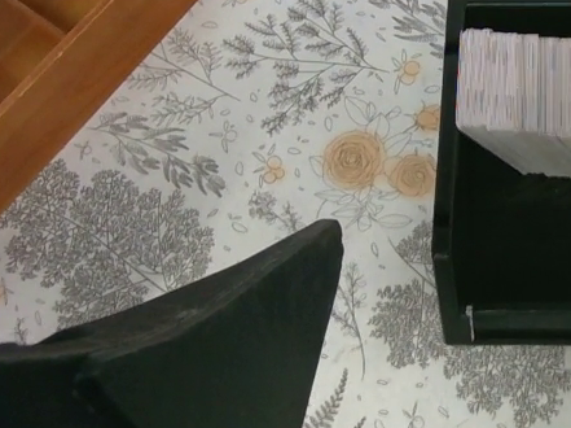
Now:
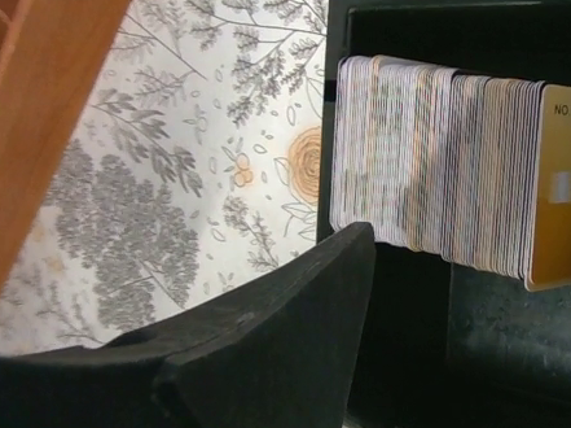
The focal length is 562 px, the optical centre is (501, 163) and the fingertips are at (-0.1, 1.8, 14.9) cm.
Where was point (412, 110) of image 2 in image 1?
[513, 55]
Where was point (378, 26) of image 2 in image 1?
[481, 15]
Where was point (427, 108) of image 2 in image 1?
[524, 53]
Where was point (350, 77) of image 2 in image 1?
[469, 38]
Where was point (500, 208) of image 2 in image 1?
out of view
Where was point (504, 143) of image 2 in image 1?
out of view
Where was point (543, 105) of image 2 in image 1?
out of view
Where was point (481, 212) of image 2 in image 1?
[563, 107]
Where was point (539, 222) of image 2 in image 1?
out of view
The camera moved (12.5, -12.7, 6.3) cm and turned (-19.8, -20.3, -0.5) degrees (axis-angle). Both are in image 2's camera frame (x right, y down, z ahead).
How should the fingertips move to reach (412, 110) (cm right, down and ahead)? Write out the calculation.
Match in image 1: (513, 55)
Lens distortion: small
With the camera's turn undone = (513, 55) rotated by (19.8, 20.3, 0.5) degrees = (745, -191)
Parallax in x = 745 - 412 = 333 px
Pixels from centre = 745 - 501 = 244 px
Depth = (focal length * move right - pixels from centre * move ahead) / parallax = (562 * 12.5 - 244 * 6.3) / 333 = (7025 - 1537.2) / 333 = 5487.8 / 333 = 16.5 cm
Right of the camera = (x - centre x) * depth / focal length = (412 - 501) * 16.5 / 562 = -2.6 cm
Down from the camera = (y - centre y) * depth / focal length = (110 - 163) * 16.5 / 562 = -1.6 cm
From the fingertips = (right, down, depth) - fingertips = (-2.6, -1.6, 16.5) - (-0.1, 1.8, 14.9) = (-2.5, -3.4, 1.6) cm
Is that point where the fingertips would close? no
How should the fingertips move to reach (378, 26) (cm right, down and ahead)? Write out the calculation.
Match in image 1: (481, 15)
Lens distortion: small
With the camera's turn undone = (481, 15) rotated by (19.8, 20.3, 0.5) degrees = (707, -243)
Parallax in x = 707 - 378 = 329 px
Pixels from centre = 707 - 501 = 206 px
Depth = (focal length * move right - pixels from centre * move ahead) / parallax = (562 * 12.5 - 206 * 6.3) / 329 = (7025 - 1297.8) / 329 = 5727.2 / 329 = 17.4 cm
Right of the camera = (x - centre x) * depth / focal length = (378 - 501) * 17.4 / 562 = -3.8 cm
Down from the camera = (y - centre y) * depth / focal length = (26 - 163) * 17.4 / 562 = -4.2 cm
From the fingertips = (right, down, depth) - fingertips = (-3.8, -4.2, 17.4) - (-0.1, 1.8, 14.9) = (-3.7, -6.0, 2.5) cm
Is that point where the fingertips would close? no
